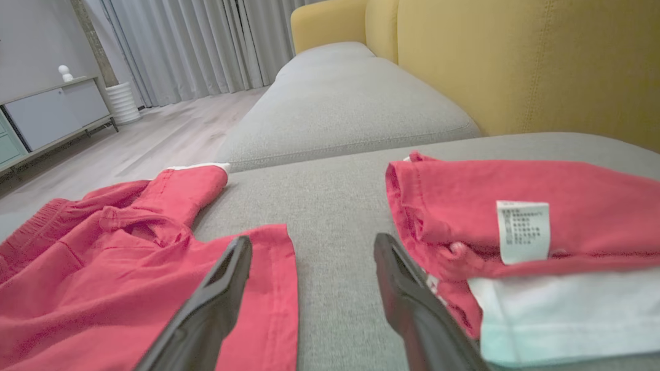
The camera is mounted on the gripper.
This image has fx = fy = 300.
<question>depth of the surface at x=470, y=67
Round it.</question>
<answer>Roughly 69 centimetres from the viewpoint.</answer>
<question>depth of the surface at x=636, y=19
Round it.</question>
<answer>Roughly 46 centimetres from the viewpoint.</answer>
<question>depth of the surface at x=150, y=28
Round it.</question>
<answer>Roughly 331 centimetres from the viewpoint.</answer>
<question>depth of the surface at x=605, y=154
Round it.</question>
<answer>Roughly 36 centimetres from the viewpoint.</answer>
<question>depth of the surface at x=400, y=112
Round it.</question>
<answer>Roughly 64 centimetres from the viewpoint.</answer>
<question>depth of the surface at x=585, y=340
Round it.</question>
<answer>Roughly 15 centimetres from the viewpoint.</answer>
